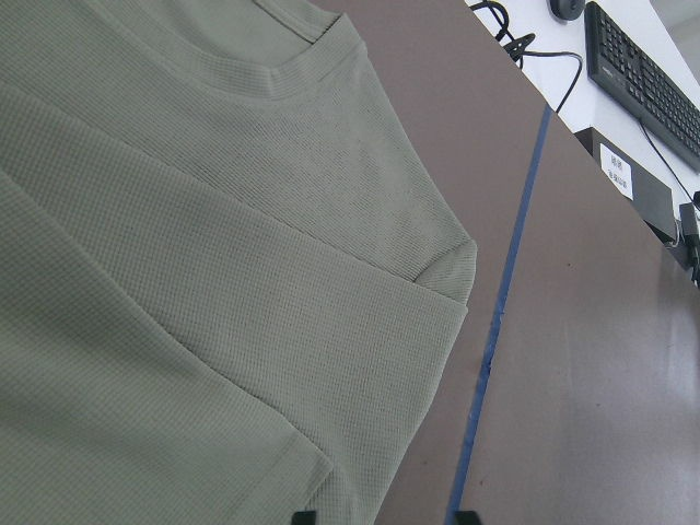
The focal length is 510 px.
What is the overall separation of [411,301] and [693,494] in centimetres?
46.3

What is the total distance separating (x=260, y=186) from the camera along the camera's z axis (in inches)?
10.71

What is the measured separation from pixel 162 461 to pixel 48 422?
0.154ft

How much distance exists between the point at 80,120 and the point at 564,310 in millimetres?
390

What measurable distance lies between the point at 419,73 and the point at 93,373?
293 millimetres

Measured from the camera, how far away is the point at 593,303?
1.564ft

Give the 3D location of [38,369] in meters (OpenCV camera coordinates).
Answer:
(-0.118, 0.039, 0.193)

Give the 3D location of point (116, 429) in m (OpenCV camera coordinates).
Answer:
(-0.094, 0.066, 0.205)

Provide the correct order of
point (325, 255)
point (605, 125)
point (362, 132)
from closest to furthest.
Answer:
point (325, 255) → point (362, 132) → point (605, 125)

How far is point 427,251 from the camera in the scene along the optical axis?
0.346m

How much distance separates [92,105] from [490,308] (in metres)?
0.287

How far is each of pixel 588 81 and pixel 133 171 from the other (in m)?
0.710

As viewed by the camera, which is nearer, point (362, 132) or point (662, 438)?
point (362, 132)

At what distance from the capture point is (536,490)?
0.376 meters

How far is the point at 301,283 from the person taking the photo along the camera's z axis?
275 mm

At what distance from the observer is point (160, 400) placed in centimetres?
21.6

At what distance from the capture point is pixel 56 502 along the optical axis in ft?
0.621

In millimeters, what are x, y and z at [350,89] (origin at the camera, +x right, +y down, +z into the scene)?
(0, -113, 326)

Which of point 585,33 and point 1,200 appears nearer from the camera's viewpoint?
point 1,200

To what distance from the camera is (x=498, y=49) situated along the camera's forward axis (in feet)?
1.466

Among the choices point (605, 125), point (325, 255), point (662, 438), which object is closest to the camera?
point (325, 255)

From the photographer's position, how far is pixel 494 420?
1.183ft

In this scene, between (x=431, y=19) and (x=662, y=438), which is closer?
(x=431, y=19)
